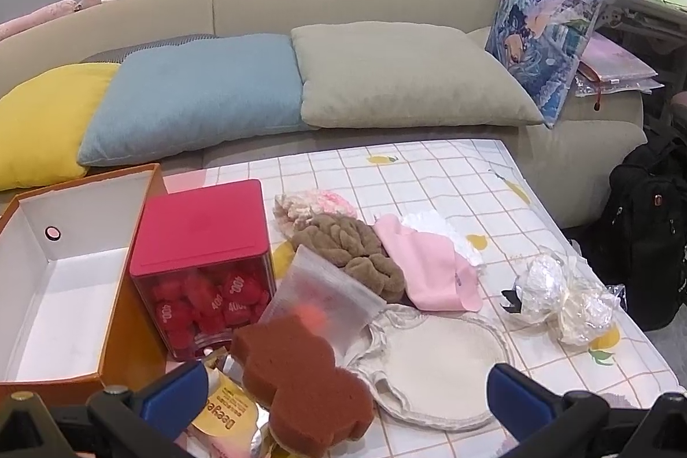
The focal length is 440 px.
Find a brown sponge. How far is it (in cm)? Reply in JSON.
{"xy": [318, 404], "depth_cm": 30.1}
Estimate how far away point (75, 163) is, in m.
0.65
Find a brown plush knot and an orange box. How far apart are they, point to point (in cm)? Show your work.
Brown plush knot: pixel (341, 240), depth ≈ 43.3 cm
Orange box: pixel (48, 289), depth ≈ 46.9 cm
Offset across the image ≈ 39.1 cm
Depth offset = 46.9 - 43.3 = 3.6 cm
Straight-line distance = sqrt(offset across the image^2 + depth offset^2) = sqrt(39.1^2 + 3.6^2) = 39.3 cm
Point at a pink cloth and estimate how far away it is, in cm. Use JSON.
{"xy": [440, 281], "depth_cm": 44.0}
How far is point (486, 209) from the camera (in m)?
0.57
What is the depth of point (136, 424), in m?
0.07
